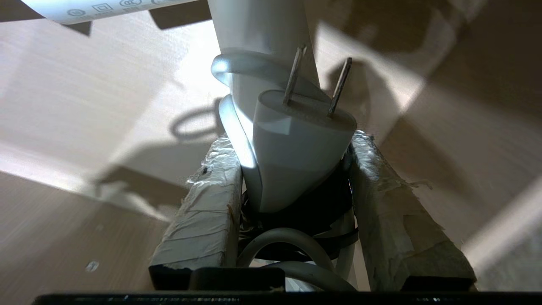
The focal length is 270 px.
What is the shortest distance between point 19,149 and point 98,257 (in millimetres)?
118

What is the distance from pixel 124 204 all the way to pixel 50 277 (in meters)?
0.085

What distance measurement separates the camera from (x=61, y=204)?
0.243 meters

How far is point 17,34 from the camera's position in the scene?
7.82 inches

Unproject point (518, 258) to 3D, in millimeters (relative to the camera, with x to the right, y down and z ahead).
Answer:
(181, 78, 199)

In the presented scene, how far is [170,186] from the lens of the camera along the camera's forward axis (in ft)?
0.882

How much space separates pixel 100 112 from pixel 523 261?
0.345 meters

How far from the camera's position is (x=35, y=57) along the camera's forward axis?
0.205 meters

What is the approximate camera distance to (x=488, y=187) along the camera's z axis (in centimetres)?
23.5

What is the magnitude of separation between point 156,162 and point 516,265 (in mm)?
303

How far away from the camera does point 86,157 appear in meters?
0.244

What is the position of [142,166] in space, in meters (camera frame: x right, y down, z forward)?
(-0.122, 0.013, 0.255)

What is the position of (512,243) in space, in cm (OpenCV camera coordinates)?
(18.2, 6.9, 20.5)

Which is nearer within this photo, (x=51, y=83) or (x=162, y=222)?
(x=51, y=83)

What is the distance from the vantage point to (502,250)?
0.211 metres

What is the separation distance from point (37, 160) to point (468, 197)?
1.282 ft

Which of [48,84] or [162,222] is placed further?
[162,222]

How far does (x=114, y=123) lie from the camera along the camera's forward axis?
234mm

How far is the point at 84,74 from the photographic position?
21.2cm

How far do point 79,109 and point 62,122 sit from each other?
0.020m
